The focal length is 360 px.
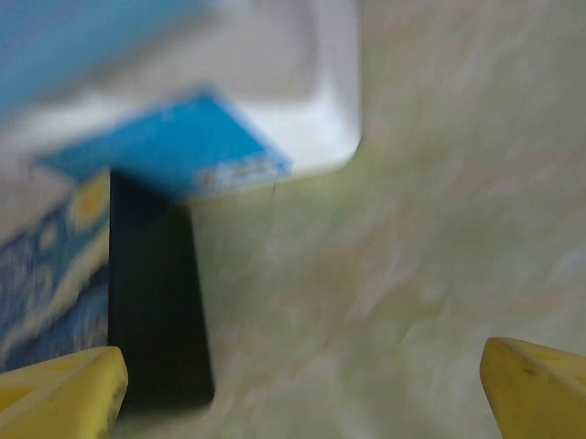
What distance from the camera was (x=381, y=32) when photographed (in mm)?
306

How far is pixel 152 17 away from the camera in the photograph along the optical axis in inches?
5.09

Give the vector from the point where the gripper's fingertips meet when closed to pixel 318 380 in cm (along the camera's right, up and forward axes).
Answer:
(1.2, -6.4, 12.8)

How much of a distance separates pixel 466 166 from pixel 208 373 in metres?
0.23

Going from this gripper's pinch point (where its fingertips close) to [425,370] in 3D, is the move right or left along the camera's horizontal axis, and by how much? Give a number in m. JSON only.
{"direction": "right", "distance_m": 0.070}

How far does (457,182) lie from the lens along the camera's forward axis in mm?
226

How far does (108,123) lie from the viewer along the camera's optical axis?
21.3cm

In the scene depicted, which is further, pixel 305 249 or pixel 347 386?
pixel 305 249

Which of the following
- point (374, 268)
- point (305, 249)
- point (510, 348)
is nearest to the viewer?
point (510, 348)

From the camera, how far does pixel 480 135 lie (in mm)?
230

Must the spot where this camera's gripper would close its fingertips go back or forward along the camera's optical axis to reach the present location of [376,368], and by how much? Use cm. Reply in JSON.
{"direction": "forward", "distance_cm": 11.5}

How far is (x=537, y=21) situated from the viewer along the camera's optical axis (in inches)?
9.51

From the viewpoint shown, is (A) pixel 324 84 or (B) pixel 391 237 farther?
(B) pixel 391 237

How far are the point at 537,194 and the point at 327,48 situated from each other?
149mm

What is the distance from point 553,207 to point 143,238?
0.26m

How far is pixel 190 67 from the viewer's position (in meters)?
0.17

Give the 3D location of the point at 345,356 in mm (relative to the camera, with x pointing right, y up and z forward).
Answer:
(31, -84, 219)

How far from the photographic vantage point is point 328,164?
0.886ft

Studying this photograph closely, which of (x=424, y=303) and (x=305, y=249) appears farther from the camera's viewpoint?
(x=305, y=249)

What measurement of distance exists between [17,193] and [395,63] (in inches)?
22.71

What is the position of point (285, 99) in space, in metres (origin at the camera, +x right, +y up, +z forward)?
(-0.006, 0.066, 0.194)

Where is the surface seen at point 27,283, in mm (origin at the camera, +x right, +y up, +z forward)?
(-200, -47, 263)

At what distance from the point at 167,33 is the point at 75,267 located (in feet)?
0.57

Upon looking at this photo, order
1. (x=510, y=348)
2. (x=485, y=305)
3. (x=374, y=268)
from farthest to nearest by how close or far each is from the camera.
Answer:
(x=374, y=268)
(x=485, y=305)
(x=510, y=348)

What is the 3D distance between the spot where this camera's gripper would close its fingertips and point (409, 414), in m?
0.13

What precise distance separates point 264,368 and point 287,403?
28 millimetres

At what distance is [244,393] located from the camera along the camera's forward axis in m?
0.24
